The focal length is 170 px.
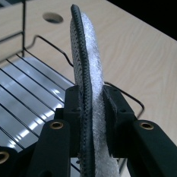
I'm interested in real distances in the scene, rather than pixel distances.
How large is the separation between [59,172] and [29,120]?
177 millimetres

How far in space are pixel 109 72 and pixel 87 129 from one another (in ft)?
0.82

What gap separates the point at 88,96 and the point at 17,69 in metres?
0.19

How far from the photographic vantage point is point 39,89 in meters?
0.24

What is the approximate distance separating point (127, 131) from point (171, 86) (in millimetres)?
324

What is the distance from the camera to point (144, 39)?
0.46m

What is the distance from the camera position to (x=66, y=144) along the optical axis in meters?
0.06

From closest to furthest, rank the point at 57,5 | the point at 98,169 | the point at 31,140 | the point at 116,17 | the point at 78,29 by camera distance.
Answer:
the point at 98,169 < the point at 78,29 < the point at 31,140 < the point at 57,5 < the point at 116,17

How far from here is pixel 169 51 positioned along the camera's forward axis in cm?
46.2

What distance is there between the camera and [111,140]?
0.274 ft

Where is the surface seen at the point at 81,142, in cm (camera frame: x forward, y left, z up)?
(8.5, 0.4, -2.8)

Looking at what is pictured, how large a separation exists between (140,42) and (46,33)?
0.24 meters

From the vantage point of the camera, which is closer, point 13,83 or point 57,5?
point 13,83

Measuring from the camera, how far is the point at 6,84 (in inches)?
9.06

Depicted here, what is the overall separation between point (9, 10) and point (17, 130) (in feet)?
0.92

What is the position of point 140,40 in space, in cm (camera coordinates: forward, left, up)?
(45.0, -13.9, 12.8)

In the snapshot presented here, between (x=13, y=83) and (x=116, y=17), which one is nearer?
(x=13, y=83)

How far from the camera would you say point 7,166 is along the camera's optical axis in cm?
5.1

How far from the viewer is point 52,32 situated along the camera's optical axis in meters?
0.35

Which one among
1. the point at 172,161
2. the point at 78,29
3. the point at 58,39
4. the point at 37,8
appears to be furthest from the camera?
the point at 37,8

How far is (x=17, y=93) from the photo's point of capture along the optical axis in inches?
8.95

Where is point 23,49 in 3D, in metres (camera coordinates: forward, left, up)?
(0.248, 0.101, 0.060)

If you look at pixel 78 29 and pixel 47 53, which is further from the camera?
pixel 47 53
